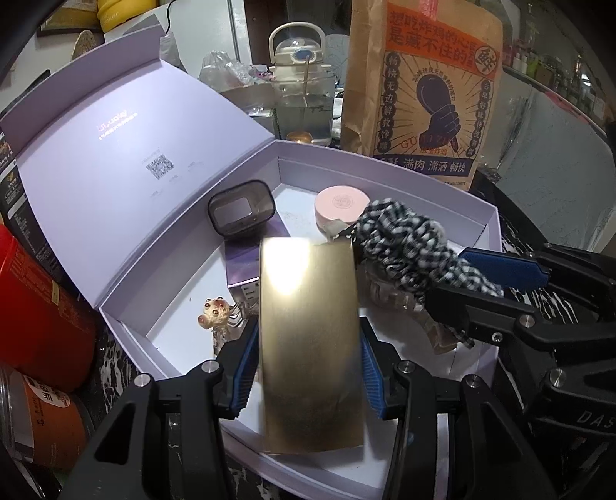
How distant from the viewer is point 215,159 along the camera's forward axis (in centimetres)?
18.0

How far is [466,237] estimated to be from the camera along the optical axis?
0.601ft

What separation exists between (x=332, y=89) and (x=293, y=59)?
0.274ft

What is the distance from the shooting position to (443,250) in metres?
0.097

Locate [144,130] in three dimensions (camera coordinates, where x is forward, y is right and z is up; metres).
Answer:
(0.152, -0.147, 0.118)

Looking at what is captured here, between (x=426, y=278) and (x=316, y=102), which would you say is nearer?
(x=426, y=278)

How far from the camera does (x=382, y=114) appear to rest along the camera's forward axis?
170 millimetres

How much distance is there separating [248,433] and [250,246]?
12.4 centimetres

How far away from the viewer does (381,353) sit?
8.6 cm

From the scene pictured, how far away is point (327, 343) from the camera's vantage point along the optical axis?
0.089m

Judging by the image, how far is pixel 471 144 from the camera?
0.629 ft

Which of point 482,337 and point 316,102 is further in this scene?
point 316,102

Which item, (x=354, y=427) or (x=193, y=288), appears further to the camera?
(x=193, y=288)

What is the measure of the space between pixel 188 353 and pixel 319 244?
127mm

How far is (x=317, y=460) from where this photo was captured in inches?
4.11

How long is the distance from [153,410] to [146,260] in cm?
11.8

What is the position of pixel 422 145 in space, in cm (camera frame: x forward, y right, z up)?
(19.6, 11.4, 11.4)
